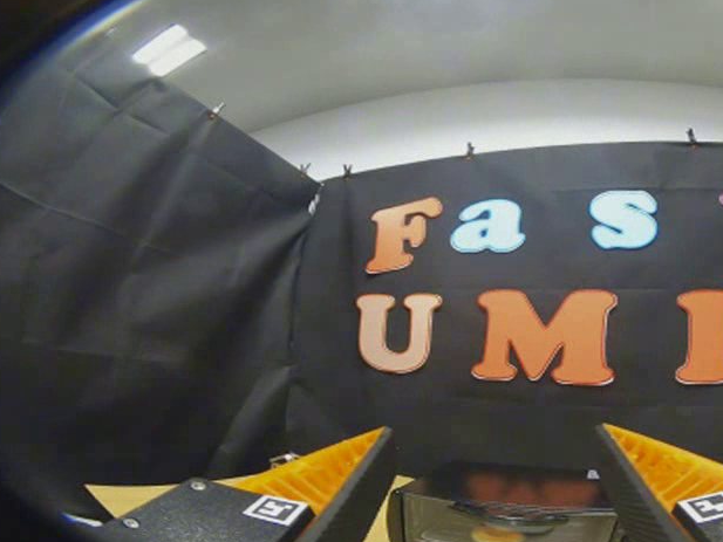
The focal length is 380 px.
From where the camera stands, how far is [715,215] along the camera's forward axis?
26.87 inches

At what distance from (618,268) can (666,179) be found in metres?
0.363

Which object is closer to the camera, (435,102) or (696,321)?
(696,321)

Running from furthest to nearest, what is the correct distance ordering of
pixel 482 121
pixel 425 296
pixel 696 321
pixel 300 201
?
pixel 482 121
pixel 300 201
pixel 425 296
pixel 696 321

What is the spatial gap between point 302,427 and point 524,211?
111.4 centimetres

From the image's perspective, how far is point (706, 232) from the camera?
0.688m

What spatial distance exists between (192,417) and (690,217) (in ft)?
5.333

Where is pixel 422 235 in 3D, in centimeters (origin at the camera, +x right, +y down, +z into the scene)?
(19.4, -13.1, 123.1)

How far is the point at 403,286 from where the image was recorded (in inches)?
47.24

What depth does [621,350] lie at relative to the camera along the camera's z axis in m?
0.735

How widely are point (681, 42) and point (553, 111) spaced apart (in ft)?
3.244

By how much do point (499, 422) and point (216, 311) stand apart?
92.1cm

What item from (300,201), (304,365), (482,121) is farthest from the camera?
(482,121)

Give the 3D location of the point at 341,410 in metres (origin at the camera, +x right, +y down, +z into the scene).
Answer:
(-0.091, 0.513, 1.194)

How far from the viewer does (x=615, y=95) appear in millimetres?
1614

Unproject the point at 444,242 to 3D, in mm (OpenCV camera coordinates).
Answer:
(255, -101, 1169)

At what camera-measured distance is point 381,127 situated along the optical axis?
2323mm

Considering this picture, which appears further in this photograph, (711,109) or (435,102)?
(435,102)

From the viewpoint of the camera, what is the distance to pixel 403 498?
1.467 ft

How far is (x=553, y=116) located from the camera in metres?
1.744

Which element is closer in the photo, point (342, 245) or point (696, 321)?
point (696, 321)

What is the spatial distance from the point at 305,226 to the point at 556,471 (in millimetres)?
1322

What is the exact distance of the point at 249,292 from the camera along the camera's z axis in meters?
1.292
